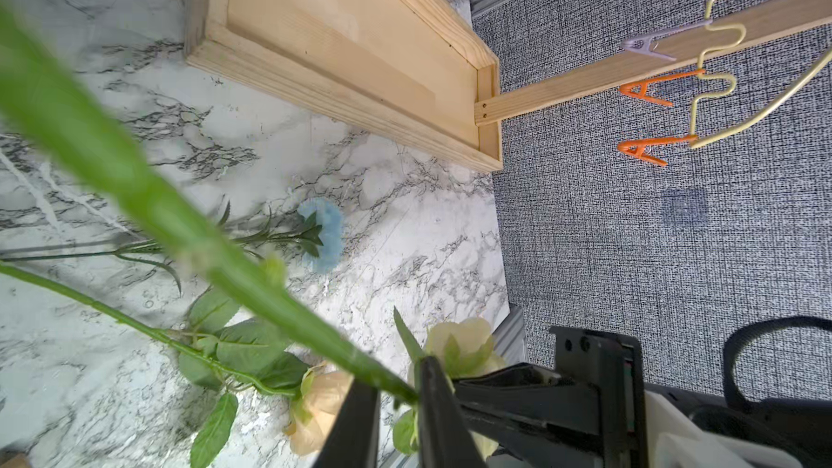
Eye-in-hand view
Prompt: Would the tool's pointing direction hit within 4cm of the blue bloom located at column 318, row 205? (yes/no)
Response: No.

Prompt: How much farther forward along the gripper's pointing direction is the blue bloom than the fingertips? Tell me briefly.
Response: 21.1cm along the approach axis.

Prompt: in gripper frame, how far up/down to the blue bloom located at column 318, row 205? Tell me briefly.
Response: Move the gripper 6.2cm down.

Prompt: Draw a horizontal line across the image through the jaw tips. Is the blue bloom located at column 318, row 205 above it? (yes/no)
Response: Yes.

